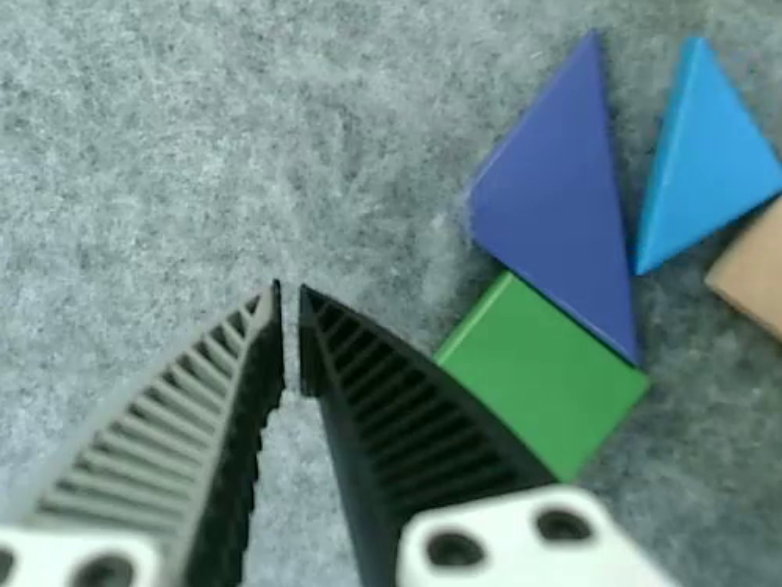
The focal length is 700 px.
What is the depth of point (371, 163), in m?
0.151
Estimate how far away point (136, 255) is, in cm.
15.6
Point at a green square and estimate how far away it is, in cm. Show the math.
Location: (543, 371)
Opposite edges: (467, 315), (609, 433)
Size in the image = √((609 - 467)² + (433 - 315)²) = 185 px
Physical size ≈ 3.5 cm
Distance from the camera = focal length × physical size / size in the image = 700 × 3.5 / 185 = 13.2 cm
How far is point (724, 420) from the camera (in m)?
0.145
